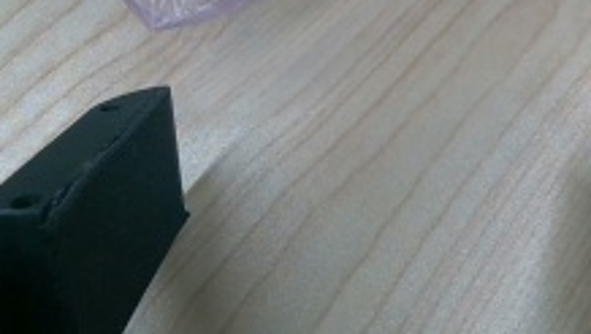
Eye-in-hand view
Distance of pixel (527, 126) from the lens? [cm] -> 10.4cm
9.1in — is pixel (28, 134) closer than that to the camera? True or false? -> true
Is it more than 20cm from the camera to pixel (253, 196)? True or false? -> false
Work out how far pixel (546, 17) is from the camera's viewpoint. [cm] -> 11.2cm
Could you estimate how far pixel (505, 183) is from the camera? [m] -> 0.101m
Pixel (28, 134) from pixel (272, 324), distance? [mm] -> 58mm
